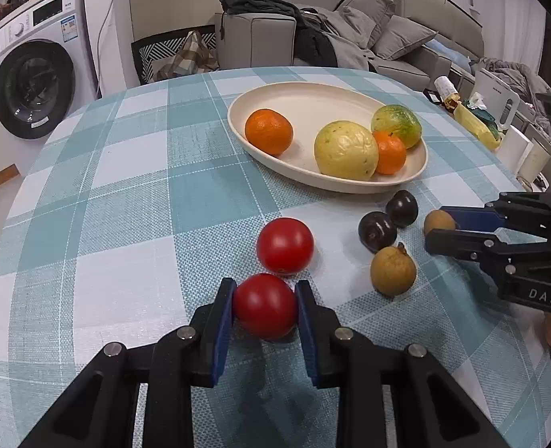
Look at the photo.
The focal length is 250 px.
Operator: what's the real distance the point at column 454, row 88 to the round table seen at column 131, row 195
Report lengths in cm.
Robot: Approximately 90.1 centimetres.
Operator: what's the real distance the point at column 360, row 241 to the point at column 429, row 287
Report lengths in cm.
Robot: Approximately 5.9 centimetres.
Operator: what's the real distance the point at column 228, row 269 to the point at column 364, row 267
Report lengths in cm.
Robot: Approximately 8.3 centimetres.
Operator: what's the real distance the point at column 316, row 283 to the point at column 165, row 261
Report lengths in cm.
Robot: Approximately 9.1 centimetres.
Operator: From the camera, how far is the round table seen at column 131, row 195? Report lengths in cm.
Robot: Approximately 17.0 centimetres.
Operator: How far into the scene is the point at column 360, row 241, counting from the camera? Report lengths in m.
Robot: Approximately 0.159 metres.
